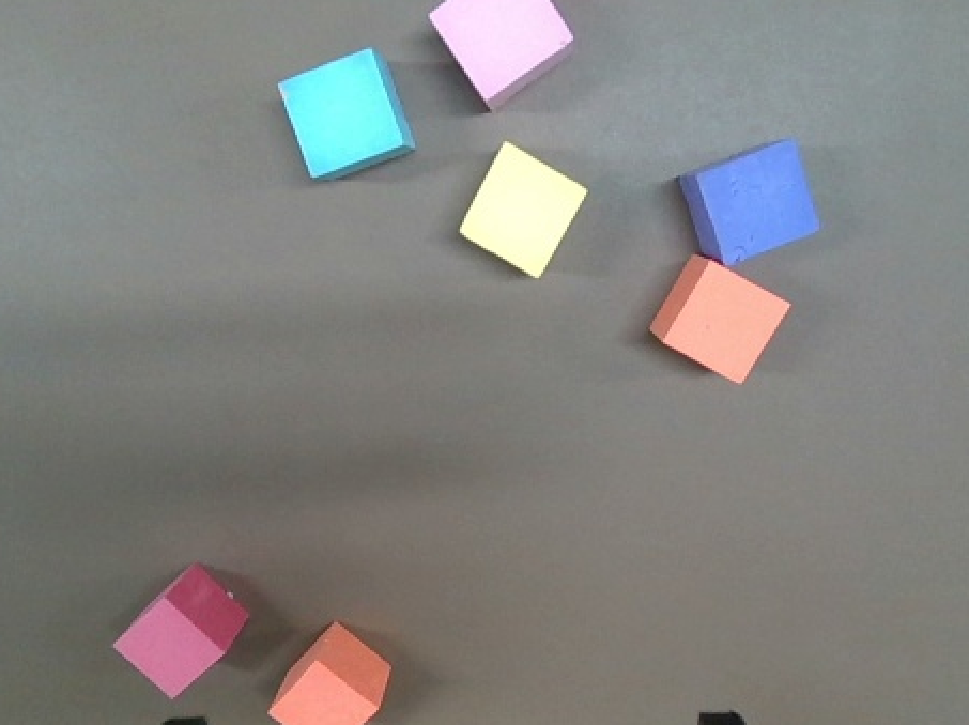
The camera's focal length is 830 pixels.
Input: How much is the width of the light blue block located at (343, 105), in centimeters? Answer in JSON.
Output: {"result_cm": 6.5}
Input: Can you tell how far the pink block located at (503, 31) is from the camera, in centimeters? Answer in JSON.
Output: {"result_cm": 48.1}
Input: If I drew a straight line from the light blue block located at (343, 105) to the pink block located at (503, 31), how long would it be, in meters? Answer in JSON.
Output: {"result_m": 0.105}
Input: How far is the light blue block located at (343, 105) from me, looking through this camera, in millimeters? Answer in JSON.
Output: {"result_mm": 498}
